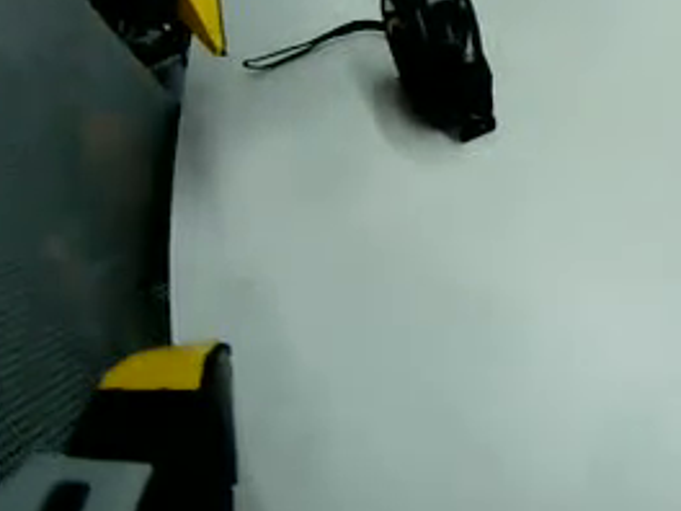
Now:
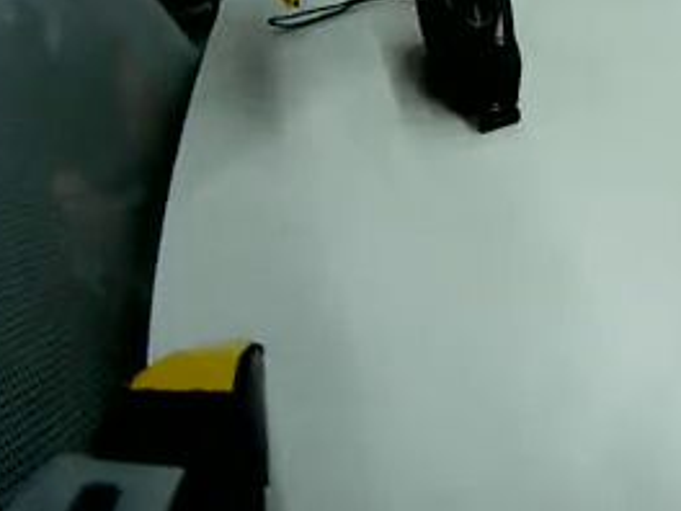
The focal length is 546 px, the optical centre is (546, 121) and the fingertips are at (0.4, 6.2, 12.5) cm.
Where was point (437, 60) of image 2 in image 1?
[409, 83]
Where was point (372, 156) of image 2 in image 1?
[361, 174]
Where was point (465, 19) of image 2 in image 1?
[439, 39]
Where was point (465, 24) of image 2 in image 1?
[439, 44]
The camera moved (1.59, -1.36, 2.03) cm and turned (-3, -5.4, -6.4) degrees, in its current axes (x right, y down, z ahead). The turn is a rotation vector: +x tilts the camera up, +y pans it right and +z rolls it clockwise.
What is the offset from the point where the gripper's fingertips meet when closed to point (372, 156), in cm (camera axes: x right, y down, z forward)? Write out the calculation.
Same point in image 1: (361, 174)
Lens distortion: small
With the camera's turn undone = (361, 174) rotated by (3, 5.4, 6.4) degrees = (414, 127)
Shift in x = 414 − 372 = 42 px
Pixels from centre = 414 − 546 = -132 px
Depth = (focal length × move right − pixels from centre × move ahead) / shift = (546 × 1.59 − (-132) × 2.03) / 42 = (868.14 − (-267.96)) / 42 = 1136.1 / 42 = 27.0 cm
Right of the camera ≈ -8.9 cm
Down from the camera ≈ 1.8 cm
From the fingertips = (right, down, depth) − fingertips = (-8.9, 1.8, 27.0) − (0.4, 6.2, 12.5) = (-9.3, -4.4, 14.5) cm
Between the fingers? no
